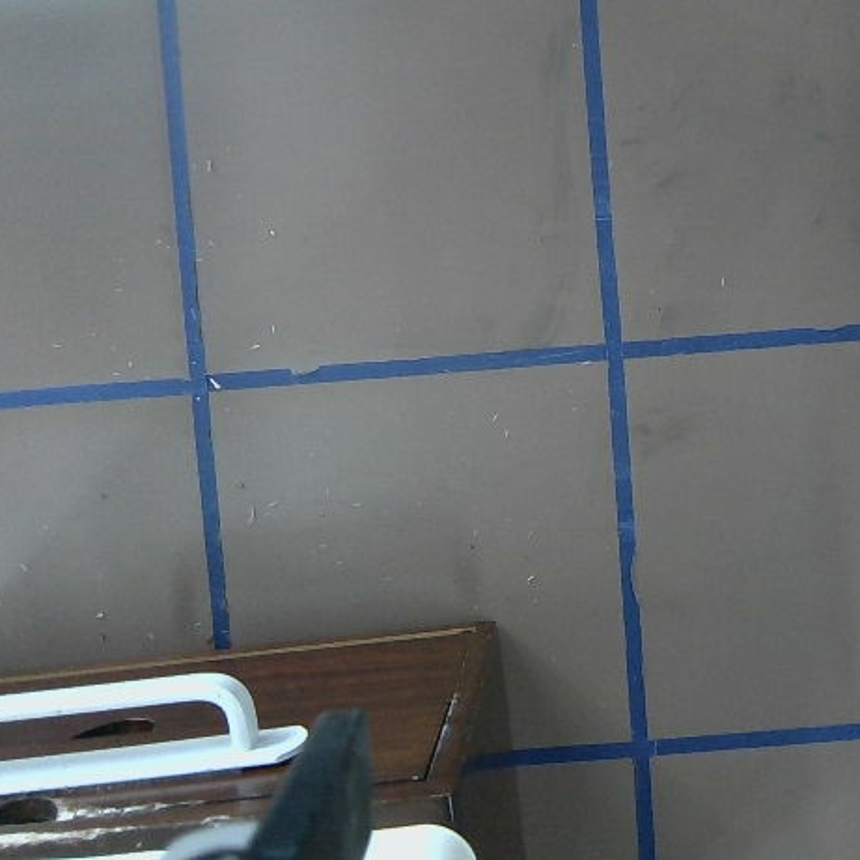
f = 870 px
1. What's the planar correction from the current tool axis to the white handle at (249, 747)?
Shift 15.3cm left and 11.3cm down.
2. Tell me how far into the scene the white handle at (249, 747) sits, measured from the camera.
Close to 38.6cm.
